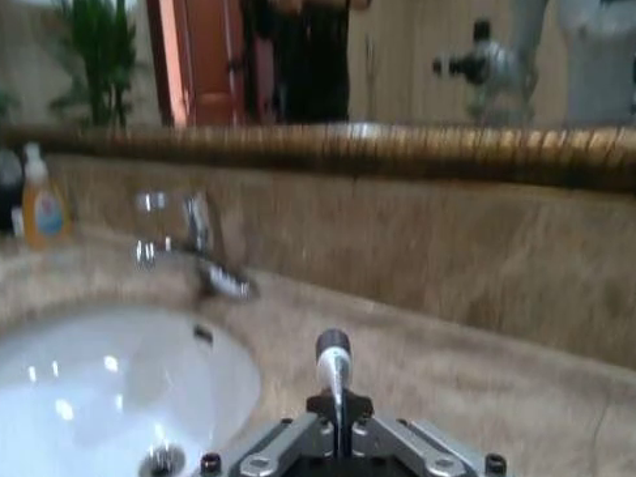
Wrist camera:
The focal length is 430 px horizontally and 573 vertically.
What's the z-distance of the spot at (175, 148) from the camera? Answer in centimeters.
75.5 centimeters
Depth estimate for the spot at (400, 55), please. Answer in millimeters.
2789 millimeters
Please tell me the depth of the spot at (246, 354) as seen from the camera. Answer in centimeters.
50.7 centimeters
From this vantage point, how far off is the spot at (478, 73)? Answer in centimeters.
106.4 centimeters
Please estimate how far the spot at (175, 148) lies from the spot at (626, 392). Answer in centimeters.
68.9 centimeters
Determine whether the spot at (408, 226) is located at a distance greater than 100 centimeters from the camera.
nope
